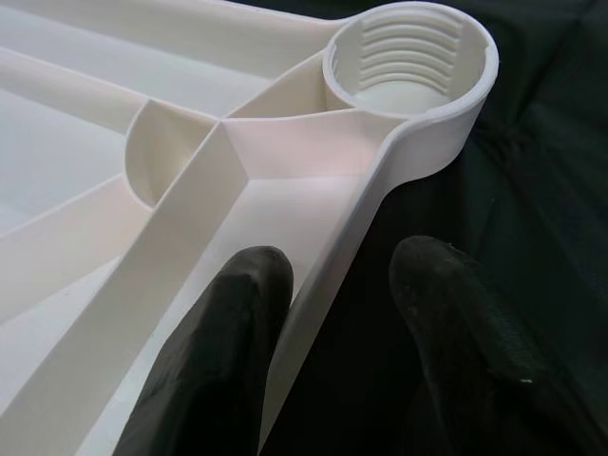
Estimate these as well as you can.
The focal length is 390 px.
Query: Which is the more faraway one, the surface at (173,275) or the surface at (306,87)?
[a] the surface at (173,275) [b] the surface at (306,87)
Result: [b] the surface at (306,87)
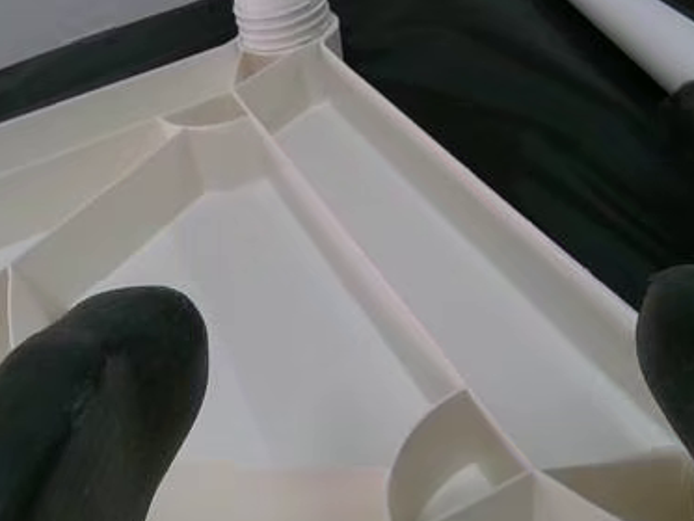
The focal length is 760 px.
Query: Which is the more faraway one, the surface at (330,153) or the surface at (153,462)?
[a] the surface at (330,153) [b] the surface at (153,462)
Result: [a] the surface at (330,153)
